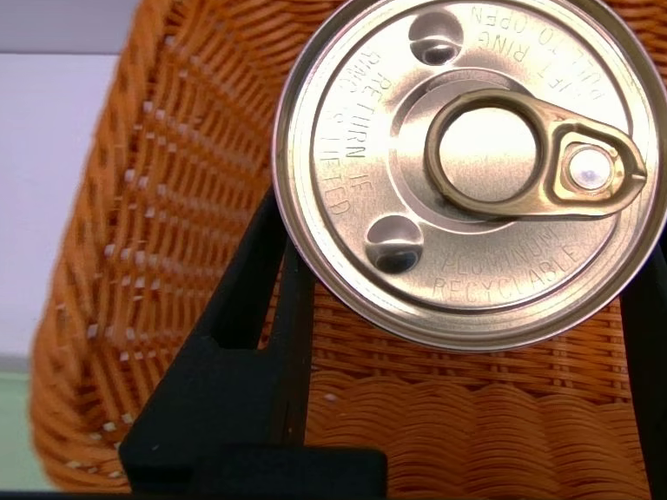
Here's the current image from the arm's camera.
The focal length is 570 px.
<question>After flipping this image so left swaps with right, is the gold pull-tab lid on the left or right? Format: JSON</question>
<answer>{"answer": "left"}</answer>
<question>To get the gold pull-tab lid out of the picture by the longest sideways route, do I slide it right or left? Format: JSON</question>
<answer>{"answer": "left"}</answer>
